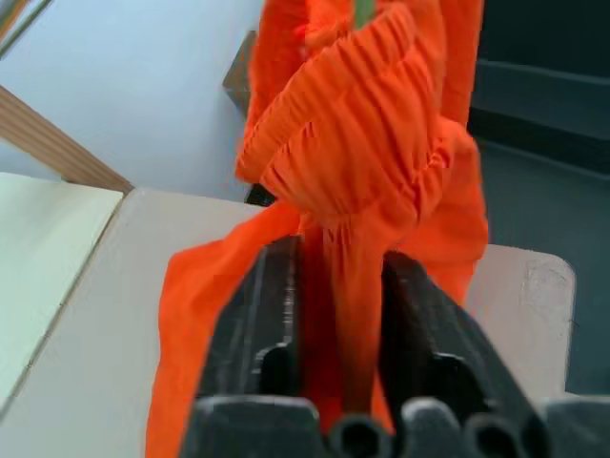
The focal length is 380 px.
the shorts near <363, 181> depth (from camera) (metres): 0.07
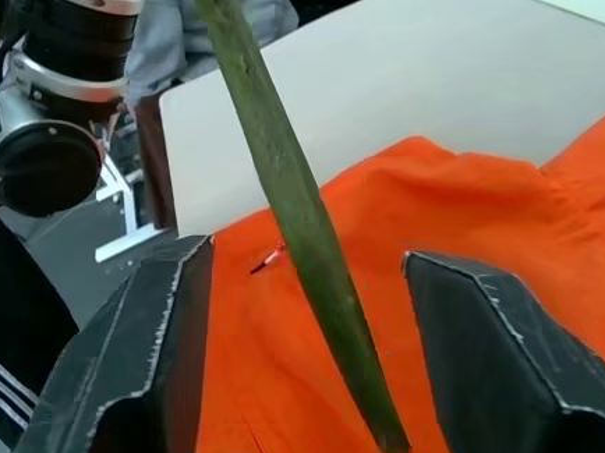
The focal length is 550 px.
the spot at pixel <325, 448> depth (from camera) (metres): 0.24
